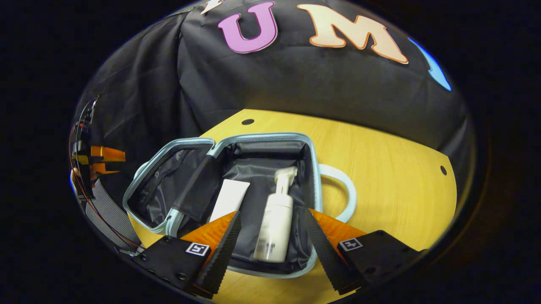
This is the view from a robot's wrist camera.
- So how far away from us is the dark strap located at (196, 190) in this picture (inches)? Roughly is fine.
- 9in
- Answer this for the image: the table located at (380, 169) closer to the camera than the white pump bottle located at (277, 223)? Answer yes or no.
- no
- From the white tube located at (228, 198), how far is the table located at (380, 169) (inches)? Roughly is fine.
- 15in
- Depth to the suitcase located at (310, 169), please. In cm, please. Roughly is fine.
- 24cm
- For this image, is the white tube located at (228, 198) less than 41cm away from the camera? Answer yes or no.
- yes
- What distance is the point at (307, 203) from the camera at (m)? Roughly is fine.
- 0.21m
